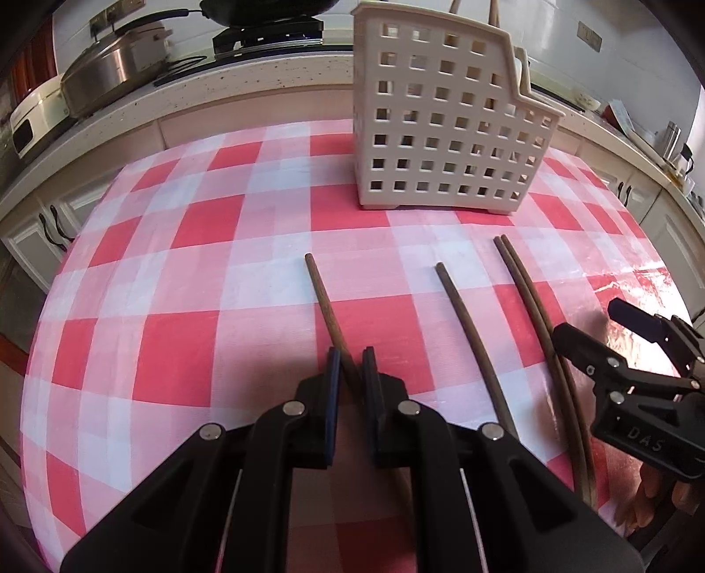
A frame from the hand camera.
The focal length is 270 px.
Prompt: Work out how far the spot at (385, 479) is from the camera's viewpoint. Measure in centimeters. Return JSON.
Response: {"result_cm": 9.9}

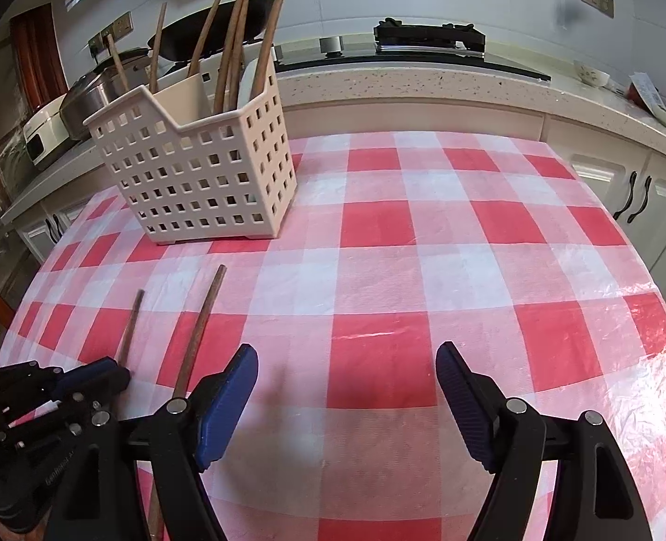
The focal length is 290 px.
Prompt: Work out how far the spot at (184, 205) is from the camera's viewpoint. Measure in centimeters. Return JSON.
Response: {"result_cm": 20.8}

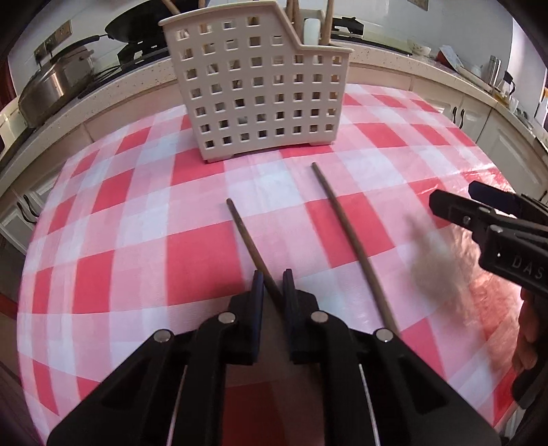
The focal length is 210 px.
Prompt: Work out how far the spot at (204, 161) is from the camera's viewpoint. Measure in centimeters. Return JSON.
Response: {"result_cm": 20.3}

